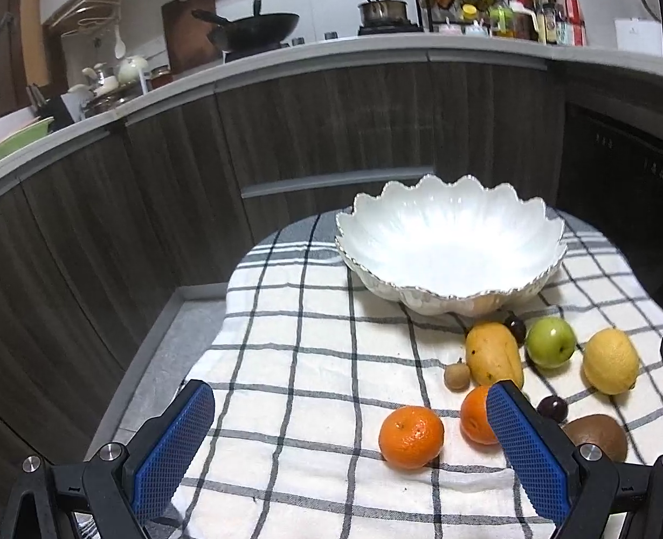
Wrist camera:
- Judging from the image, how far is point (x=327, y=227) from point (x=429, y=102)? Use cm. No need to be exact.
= 52
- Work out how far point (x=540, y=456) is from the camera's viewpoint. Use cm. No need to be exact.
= 6
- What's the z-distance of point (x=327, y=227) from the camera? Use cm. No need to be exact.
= 55
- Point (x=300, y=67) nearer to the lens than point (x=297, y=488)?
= Nope
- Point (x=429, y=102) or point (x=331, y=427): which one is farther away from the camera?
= point (x=429, y=102)
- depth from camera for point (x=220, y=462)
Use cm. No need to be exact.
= 23
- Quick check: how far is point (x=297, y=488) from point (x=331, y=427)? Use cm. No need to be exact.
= 6
